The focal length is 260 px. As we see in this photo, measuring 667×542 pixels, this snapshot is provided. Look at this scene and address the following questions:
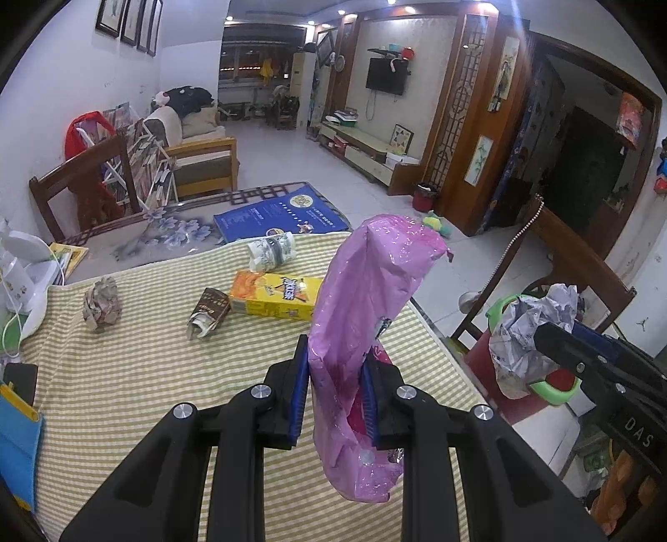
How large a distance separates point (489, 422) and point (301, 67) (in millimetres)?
5209

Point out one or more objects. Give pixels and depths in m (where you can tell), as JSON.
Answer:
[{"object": "pink plastic wrapper", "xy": [367, 292], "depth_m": 0.094}, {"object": "blue book", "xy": [279, 216], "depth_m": 0.548}, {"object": "striped tablecloth", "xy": [146, 376], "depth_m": 0.259}, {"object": "yellow box", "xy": [275, 294], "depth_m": 0.352}, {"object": "paper ball", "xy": [101, 301]}, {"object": "crushed cup", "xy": [271, 251], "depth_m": 0.403}]

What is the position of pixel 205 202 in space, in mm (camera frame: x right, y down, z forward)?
(-329, -202, 580)

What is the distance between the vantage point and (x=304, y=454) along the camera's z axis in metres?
0.24

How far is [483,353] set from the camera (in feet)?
1.30

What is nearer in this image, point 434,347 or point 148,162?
point 434,347

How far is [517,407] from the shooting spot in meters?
0.31

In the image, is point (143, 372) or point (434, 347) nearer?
point (143, 372)

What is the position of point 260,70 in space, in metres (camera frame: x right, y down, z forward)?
(-1.616, -4.676, 4.084)

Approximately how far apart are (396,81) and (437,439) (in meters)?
3.26

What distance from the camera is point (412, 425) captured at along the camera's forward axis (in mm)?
64

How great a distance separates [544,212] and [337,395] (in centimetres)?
72.9

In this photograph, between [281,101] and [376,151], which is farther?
[281,101]

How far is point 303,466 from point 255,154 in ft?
11.28

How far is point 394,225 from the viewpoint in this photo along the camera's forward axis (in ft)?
0.33

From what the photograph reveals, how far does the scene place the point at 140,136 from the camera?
1074 millimetres

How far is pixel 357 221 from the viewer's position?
2049mm

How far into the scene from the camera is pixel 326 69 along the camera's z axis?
3.30m
